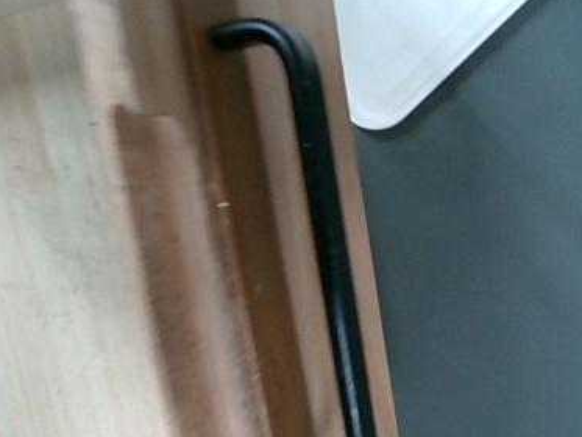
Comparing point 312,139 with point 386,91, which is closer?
point 312,139

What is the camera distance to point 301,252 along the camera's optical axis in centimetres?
22.8

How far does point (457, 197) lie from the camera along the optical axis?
0.42 m

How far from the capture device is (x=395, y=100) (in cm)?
42.8

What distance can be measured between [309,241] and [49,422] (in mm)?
232

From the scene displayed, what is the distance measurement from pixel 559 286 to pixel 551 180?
7.5cm

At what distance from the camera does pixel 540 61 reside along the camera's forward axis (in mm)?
379

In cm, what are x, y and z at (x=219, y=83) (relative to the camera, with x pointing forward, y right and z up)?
(19.4, -2.1, 4.1)

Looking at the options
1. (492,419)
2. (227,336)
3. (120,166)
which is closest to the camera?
(120,166)

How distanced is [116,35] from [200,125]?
0.113ft

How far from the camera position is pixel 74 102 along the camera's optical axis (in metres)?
0.31

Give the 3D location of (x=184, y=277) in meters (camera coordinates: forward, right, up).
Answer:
(0.185, -0.031, -0.018)

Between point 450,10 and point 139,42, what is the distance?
0.29 meters

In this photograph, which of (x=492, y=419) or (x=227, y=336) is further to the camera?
(x=492, y=419)

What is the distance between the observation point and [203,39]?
7.49 inches

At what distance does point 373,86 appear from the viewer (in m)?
0.43

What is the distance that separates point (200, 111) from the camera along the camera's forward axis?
0.19m

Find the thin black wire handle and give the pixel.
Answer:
(325, 267)
